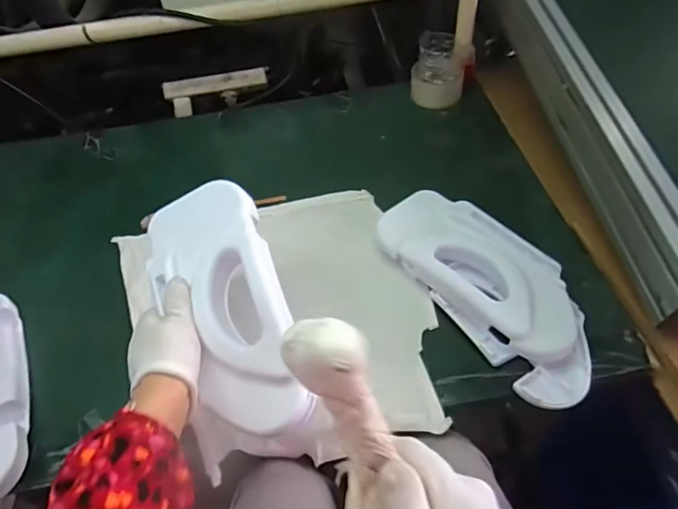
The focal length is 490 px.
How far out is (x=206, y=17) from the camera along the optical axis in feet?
2.33

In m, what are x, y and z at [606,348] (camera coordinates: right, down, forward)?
(0.291, 0.102, 0.534)

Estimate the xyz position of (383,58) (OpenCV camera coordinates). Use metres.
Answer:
(0.189, -0.840, 2.090)

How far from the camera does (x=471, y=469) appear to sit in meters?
0.44

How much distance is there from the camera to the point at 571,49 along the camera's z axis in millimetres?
650

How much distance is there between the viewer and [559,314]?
51.2 centimetres

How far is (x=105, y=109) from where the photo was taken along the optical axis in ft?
3.54

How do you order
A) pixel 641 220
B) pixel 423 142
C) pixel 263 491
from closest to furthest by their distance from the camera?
pixel 263 491, pixel 641 220, pixel 423 142

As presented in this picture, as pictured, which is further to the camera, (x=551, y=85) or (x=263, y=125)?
(x=263, y=125)

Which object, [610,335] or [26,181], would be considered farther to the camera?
[26,181]

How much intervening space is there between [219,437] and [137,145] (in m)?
0.55

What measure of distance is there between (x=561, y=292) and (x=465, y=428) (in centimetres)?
49.7

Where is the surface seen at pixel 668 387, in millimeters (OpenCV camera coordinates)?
(332, 134, 494)

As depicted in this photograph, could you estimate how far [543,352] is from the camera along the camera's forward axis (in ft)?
1.62

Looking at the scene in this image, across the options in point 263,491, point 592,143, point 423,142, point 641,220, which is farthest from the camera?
point 423,142

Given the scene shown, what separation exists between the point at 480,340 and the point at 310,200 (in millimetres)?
310

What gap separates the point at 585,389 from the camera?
478mm

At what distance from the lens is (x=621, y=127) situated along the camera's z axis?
56.7 cm

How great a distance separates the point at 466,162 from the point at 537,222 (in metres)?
0.14

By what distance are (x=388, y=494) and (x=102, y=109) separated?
1088mm

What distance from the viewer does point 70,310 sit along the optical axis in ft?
2.22

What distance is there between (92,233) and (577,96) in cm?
70.8
